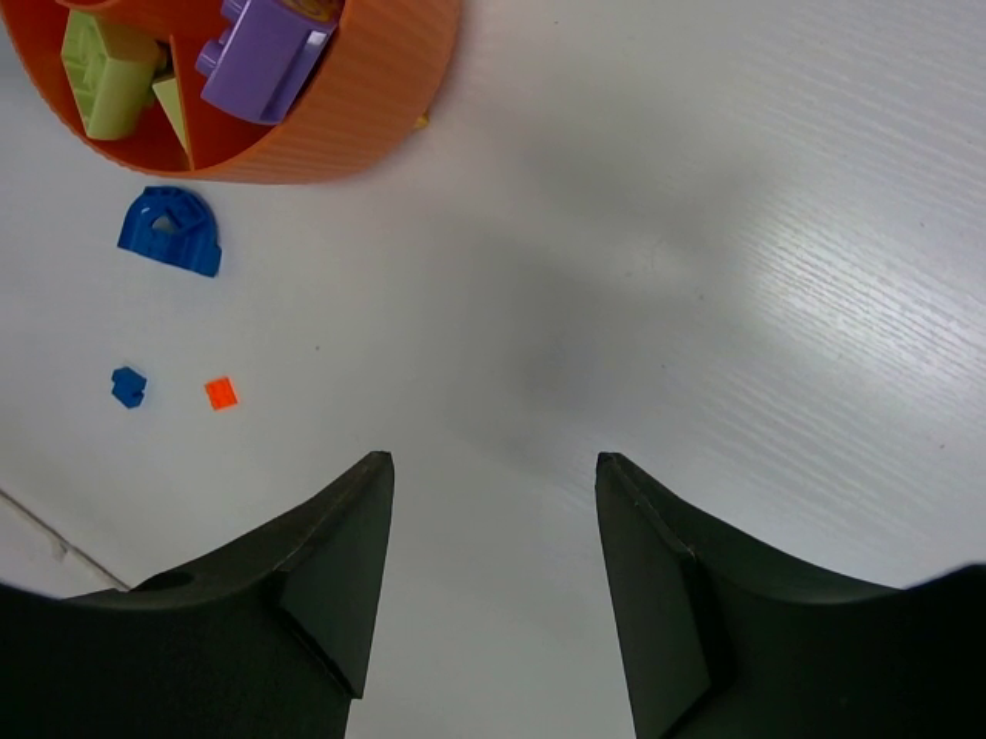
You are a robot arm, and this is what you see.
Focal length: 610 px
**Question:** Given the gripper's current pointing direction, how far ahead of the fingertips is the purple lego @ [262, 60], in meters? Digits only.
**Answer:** 0.084

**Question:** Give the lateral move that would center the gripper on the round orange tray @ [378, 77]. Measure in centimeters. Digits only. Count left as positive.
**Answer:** +3.8

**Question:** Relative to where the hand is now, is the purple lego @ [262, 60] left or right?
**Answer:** left

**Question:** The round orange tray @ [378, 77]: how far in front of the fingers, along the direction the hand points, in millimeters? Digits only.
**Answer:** 124

